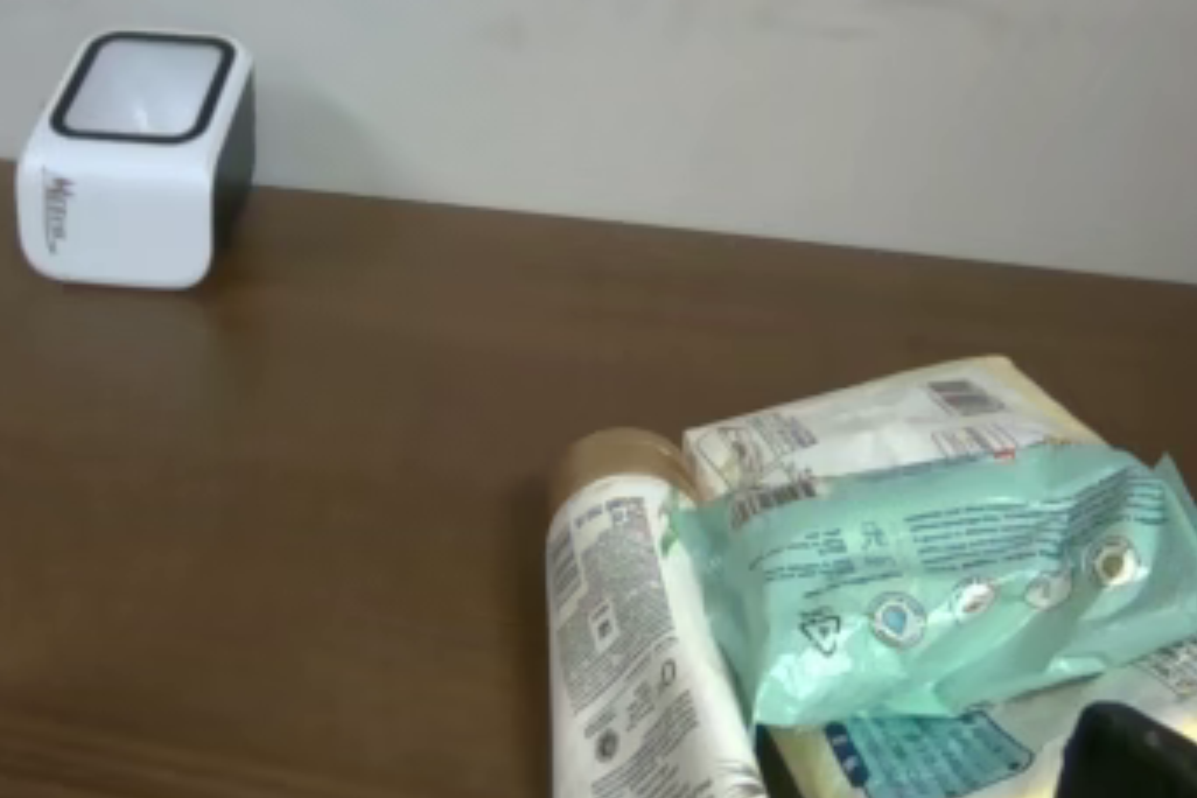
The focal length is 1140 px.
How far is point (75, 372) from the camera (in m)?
0.469
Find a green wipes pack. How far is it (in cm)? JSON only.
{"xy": [943, 586], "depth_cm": 25.9}
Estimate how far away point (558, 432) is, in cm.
44.9
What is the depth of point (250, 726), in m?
0.313
